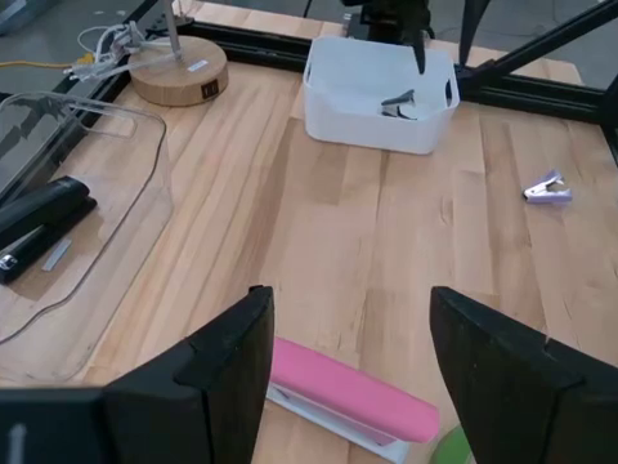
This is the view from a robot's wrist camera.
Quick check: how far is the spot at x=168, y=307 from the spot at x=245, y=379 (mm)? 350 mm.
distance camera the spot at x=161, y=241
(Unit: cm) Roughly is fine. 45 cm.
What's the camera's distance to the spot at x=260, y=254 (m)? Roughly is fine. 0.45 m.
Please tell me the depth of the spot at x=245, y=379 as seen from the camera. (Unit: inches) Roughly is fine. 3 in.
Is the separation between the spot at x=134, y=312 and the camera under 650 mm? Yes.
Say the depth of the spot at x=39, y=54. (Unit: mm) 2141 mm.
